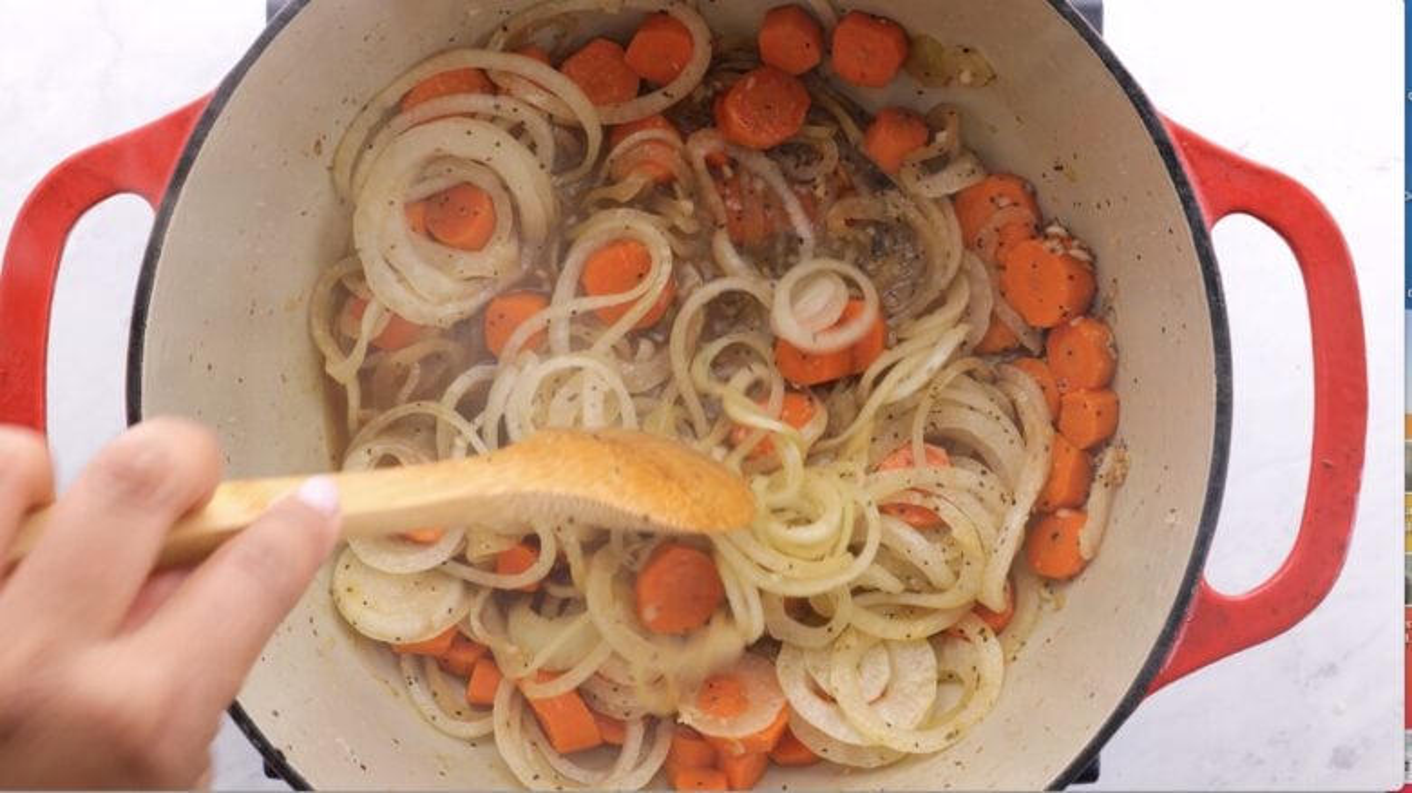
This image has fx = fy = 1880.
Prompt: Guess the length of the sliced carrot @ (x=837, y=359).
A: 1.9 inches
B: 1.2 inches
Response: B

Prompt: How wide must the gripper open to fit around the cooked vegetable @ (x=763, y=109)?
A: 1.1 inches
B: 0.6 inches
Response: A

Prompt: What distance separates the sliced carrot @ (x=837, y=359) from the translucent onion slice @ (x=397, y=601)?
A: 0.6 inches
B: 1.2 inches
C: 2.6 inches
D: 5.5 inches
Response: D

Prompt: Can you tell whether the carrot round @ (x=1045, y=283) is broader than 2.1 inches?
A: No
B: Yes
Response: A

Prompt: The pot handle @ (x=1333, y=408) is how far from the cooked vegetable @ (x=763, y=109)?
A: 11.7 inches
B: 6.8 inches
Response: B

Prompt: The translucent onion slice @ (x=397, y=601), length end to end?
A: 0.8 inches
B: 1.5 inches
C: 2.8 inches
Response: B

